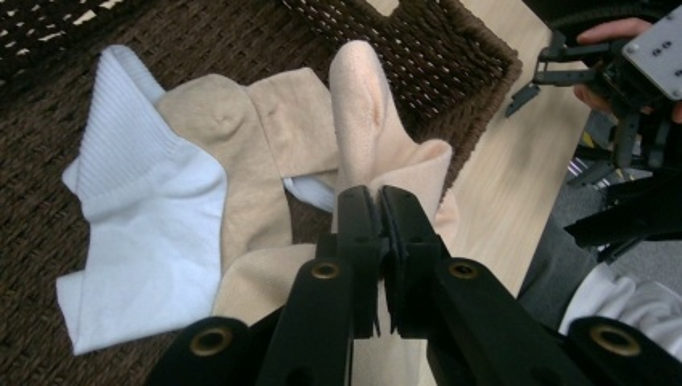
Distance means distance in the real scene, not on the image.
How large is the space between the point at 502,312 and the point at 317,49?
0.985 ft

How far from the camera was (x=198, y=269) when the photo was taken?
0.755 feet

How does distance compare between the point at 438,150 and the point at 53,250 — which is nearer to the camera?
the point at 438,150

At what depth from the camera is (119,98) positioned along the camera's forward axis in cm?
21.8

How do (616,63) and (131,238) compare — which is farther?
(616,63)

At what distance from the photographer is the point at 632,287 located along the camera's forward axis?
438mm

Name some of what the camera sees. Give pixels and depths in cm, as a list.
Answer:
- tan sock (242, 151): 25.0 cm
- white ribbed sock (145, 242): 22.6 cm
- peach sock (373, 137): 13.6 cm

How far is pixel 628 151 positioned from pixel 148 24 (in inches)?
16.19

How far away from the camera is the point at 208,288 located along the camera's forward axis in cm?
22.9

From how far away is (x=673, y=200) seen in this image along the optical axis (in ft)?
1.50

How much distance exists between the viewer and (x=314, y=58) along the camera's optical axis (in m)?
0.31

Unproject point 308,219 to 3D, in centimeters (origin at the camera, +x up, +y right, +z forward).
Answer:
(-2.1, -2.6, 27.5)

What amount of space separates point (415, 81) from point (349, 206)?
0.744 ft

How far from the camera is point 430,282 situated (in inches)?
3.14

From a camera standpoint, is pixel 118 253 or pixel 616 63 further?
pixel 616 63

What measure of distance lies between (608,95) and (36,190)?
0.46 metres

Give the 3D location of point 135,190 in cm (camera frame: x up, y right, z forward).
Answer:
(0.2, -13.2, 22.3)

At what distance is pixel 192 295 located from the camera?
225mm
